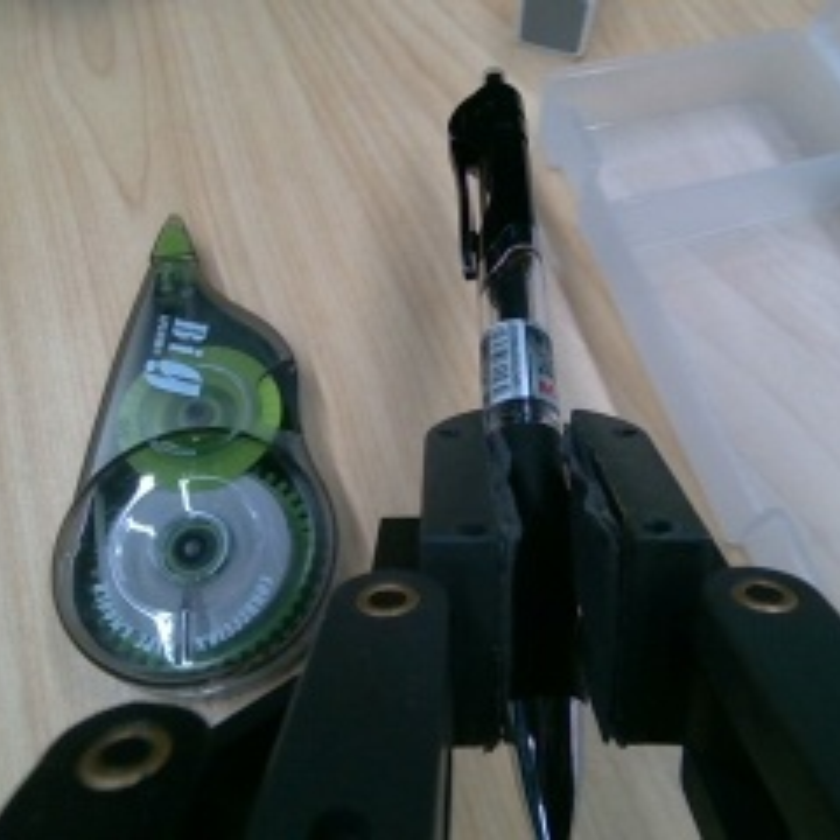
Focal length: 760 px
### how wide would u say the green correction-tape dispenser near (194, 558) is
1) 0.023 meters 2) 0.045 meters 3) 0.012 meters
2) 0.045 meters

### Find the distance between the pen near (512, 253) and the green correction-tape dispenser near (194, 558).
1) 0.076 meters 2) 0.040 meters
1) 0.076 meters

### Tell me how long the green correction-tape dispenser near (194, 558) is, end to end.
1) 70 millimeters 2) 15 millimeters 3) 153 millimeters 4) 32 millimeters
1) 70 millimeters

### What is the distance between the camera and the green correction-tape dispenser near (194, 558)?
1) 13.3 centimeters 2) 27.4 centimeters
1) 13.3 centimeters

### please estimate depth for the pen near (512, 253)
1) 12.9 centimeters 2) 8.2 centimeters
1) 12.9 centimeters

